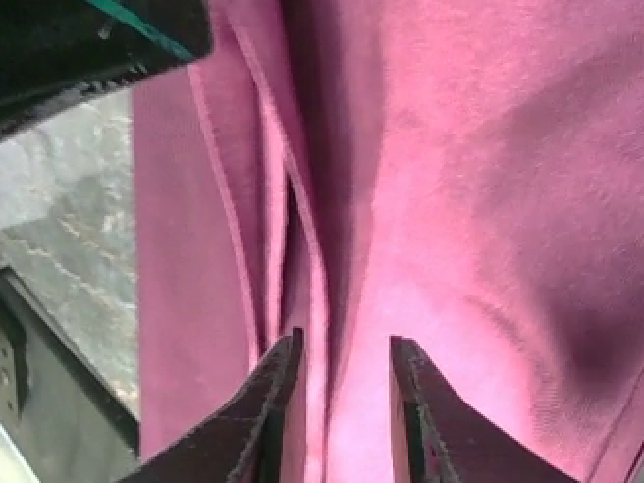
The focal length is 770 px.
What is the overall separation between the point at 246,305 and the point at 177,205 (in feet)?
0.141

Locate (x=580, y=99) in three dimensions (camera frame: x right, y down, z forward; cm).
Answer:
(4.5, -2.5, 13.1)

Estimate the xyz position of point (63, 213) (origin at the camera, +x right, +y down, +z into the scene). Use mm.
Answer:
(-109, -12, 331)

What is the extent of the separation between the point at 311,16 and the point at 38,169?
20.3 centimetres

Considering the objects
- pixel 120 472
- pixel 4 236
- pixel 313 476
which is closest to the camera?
pixel 313 476

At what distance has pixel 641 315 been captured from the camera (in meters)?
0.132

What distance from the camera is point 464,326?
0.166 meters

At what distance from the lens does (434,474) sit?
0.092 meters

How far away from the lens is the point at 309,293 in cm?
20.3

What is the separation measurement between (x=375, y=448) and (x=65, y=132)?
18.4 centimetres

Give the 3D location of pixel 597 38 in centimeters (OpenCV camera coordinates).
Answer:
(4.6, -3.3, 12.4)

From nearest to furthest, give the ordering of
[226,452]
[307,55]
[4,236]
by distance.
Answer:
[226,452]
[307,55]
[4,236]

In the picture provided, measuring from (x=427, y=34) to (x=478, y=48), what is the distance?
1.3 cm

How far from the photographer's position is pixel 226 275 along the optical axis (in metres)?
0.230

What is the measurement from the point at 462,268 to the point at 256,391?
0.064m

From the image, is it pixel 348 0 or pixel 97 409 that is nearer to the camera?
pixel 348 0

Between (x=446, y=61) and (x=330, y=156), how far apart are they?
4.3cm

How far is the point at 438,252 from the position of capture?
0.166 metres

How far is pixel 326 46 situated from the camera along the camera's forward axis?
17.6 centimetres

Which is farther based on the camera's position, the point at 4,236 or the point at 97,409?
the point at 4,236

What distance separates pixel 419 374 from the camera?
0.402ft

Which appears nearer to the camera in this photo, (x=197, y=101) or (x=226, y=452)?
(x=226, y=452)

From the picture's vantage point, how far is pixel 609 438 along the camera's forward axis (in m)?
0.144
